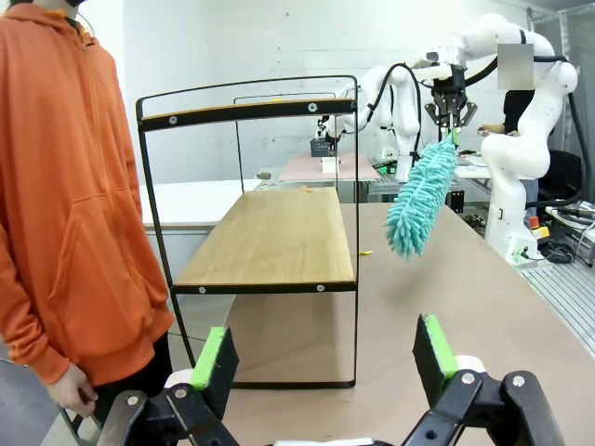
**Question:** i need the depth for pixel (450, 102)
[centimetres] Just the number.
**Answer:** 64.2

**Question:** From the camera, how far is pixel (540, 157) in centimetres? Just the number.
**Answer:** 76.7

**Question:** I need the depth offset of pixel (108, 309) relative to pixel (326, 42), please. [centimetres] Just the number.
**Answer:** -265.4

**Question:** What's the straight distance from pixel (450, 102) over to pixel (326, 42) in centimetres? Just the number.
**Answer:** 303.9

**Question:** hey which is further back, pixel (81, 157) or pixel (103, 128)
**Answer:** pixel (103, 128)

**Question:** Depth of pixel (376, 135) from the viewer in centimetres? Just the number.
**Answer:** 314.4

